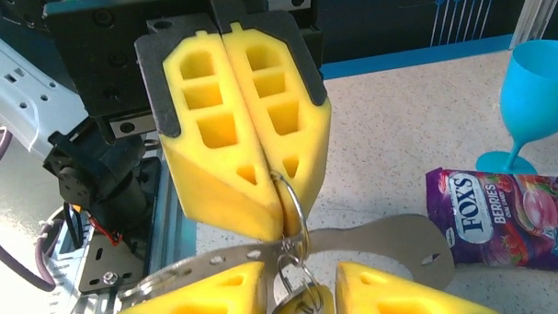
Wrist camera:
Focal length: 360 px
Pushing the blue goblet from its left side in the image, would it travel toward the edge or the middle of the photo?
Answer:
the edge
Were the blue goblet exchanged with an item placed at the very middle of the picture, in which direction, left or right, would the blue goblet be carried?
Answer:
left
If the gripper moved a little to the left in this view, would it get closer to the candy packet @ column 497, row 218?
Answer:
no
